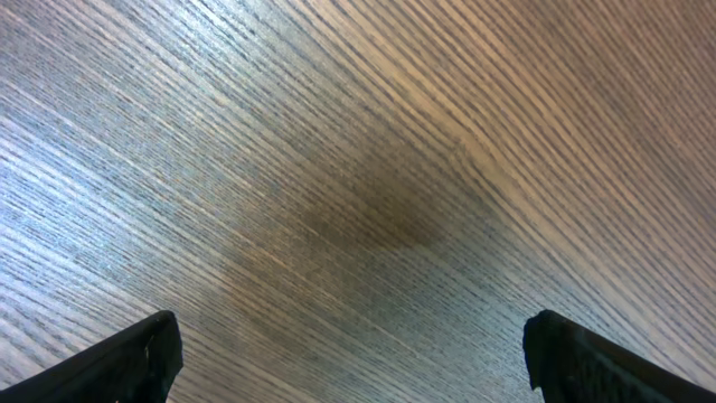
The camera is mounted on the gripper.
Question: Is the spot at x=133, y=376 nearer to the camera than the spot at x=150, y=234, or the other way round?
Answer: the spot at x=133, y=376

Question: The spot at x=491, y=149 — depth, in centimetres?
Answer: 11.7 cm

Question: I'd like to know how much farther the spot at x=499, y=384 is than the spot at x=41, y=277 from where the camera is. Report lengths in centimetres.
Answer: 2.6 cm

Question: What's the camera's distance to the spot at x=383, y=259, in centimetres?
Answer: 12.0 cm

